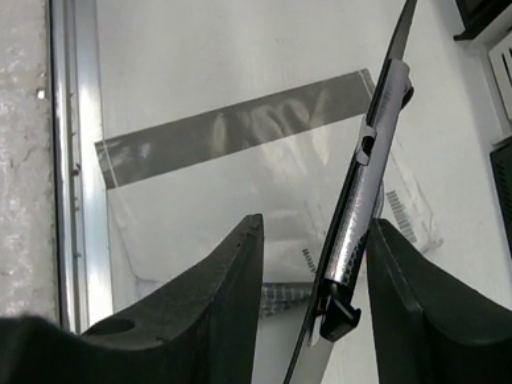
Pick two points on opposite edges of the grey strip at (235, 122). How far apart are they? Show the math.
Actual size: about 4.3 cm
Edges: (230, 105), (243, 150)
Apparent size = sqrt((243 - 230)^2 + (150 - 105)^2) = 47 px
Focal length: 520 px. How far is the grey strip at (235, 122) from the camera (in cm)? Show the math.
Depth = focal length * actual size / apparent size = 520 * 4.3 / 47 = 47.6 cm
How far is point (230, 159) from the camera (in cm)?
44.9
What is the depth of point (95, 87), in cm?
44.7
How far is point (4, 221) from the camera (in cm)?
39.5
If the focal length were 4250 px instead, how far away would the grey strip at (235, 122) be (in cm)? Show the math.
Depth = focal length * actual size / apparent size = 4250 * 4.3 / 47 = 388.8 cm
